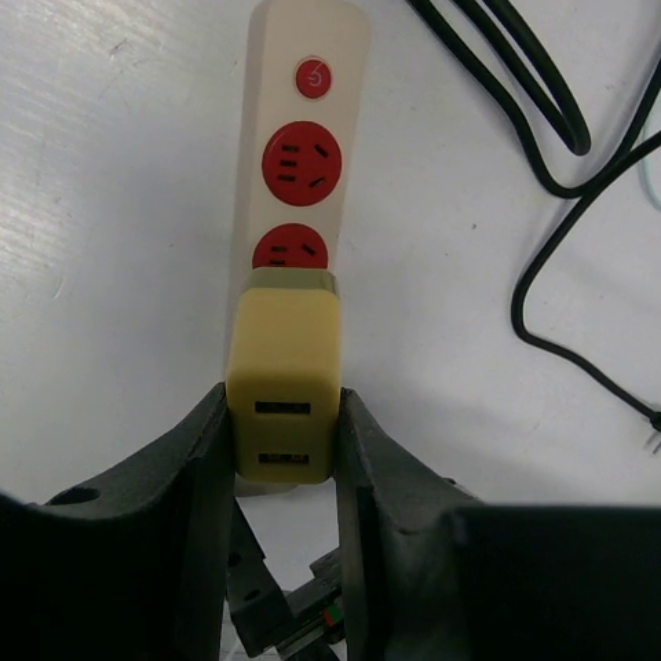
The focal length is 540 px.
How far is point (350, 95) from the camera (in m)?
0.259
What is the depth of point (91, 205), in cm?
24.8
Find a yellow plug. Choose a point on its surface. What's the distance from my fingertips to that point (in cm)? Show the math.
Where the fingertips would meet: pixel (290, 398), depth ≈ 14.9 cm
Yellow plug: pixel (284, 358), depth ≈ 13.0 cm
Ahead = object depth - fingertip depth = 13.0 - 14.9 = -1.9 cm
Right of the fingertips ≈ -0.1 cm
Down from the fingertips ≈ -1.2 cm
Straight-line distance = √(ahead² + right² + down²) = √((-1.9)² + (-0.1)² + (-1.2)²) = 2.2 cm
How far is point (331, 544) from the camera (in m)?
0.381
